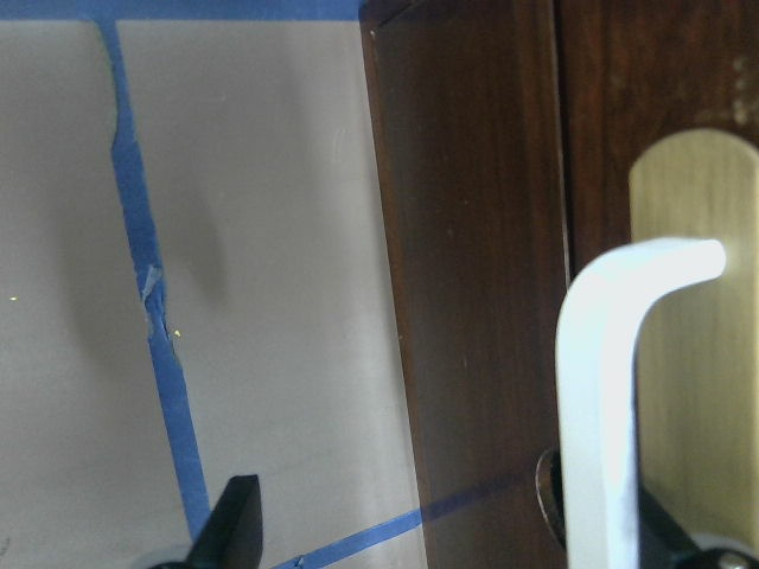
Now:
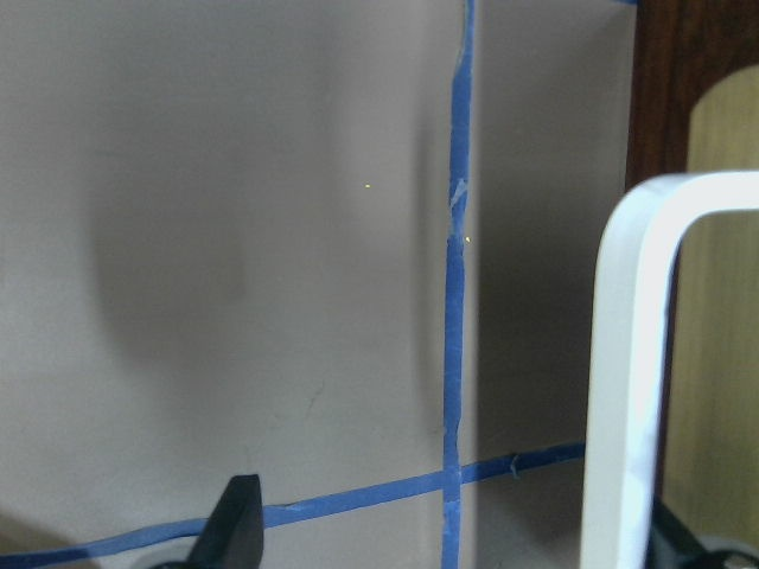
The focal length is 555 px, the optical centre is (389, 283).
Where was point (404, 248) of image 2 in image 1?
[88, 359]
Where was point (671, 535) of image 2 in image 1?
on the gripper
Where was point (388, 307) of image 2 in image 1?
[82, 432]
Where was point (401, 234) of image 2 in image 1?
[79, 344]
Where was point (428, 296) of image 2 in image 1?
[137, 409]
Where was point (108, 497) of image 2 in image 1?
out of view
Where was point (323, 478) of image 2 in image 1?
out of view
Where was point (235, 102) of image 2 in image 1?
out of view
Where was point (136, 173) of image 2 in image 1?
out of view
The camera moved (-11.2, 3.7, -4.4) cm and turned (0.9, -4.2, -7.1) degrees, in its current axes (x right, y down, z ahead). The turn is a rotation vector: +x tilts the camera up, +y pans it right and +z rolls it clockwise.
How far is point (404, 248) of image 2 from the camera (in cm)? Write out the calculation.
Match in image 1: (88, 359)
Lens distortion: small
Without the rotation = (88, 359) rotated by (-0.9, 4.2, 7.1) degrees = (131, 331)
Shift in x = 131 - 404 = -273 px
Pixels from centre = 131 - 389 = -258 px
Depth = (focal length * move right - pixels from centre * move ahead) / shift = (555 * (-11.2) - (-258) * (-4.4)) / (-273) = (-6216 - 1135.2) / (-273) = -7351.2 / (-273) = 26.9 cm
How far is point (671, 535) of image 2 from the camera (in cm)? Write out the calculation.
Match in image 1: it moves with the camera, so can't triangulate
Depth by eye ≈ 11.5 cm
